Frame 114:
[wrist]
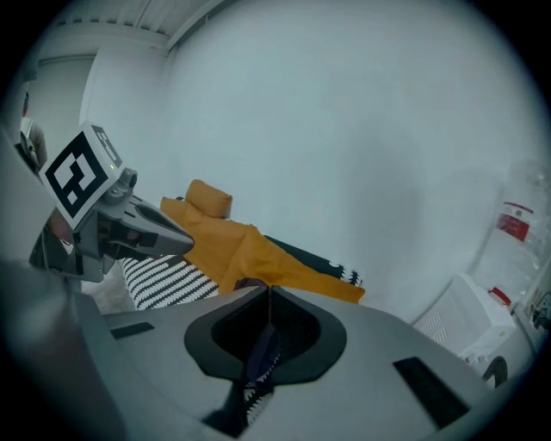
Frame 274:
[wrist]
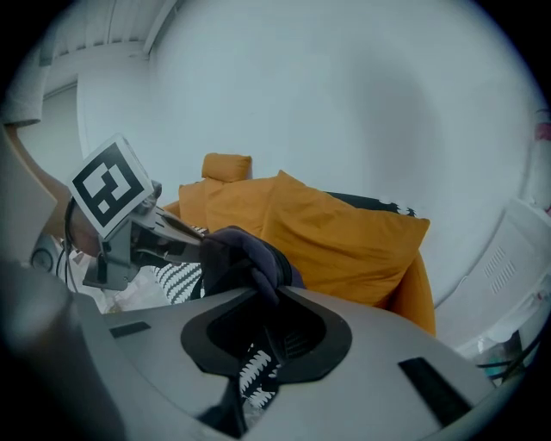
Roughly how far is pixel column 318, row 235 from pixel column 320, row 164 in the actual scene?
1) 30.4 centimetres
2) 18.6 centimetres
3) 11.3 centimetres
1
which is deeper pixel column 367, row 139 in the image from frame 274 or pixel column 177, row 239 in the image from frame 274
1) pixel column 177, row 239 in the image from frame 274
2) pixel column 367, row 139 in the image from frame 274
2
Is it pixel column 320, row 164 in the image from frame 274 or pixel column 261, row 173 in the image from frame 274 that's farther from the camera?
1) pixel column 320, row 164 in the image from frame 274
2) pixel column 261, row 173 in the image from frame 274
2
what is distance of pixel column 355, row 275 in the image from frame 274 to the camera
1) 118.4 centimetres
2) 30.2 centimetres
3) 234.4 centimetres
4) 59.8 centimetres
2
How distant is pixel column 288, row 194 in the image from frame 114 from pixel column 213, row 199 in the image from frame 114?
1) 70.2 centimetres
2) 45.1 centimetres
2
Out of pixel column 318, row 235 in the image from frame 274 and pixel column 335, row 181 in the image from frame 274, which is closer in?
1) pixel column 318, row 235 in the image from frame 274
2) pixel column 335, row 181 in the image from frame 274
1
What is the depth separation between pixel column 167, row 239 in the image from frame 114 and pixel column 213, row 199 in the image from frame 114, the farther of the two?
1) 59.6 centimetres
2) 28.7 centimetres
1
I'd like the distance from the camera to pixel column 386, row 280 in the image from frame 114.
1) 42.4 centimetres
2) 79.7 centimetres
1
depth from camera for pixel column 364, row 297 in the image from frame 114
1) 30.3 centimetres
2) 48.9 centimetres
2
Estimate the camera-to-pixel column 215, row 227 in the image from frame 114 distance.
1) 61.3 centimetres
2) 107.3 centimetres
1
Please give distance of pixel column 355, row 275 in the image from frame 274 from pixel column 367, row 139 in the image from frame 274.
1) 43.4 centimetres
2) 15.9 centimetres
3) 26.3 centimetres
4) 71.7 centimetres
1
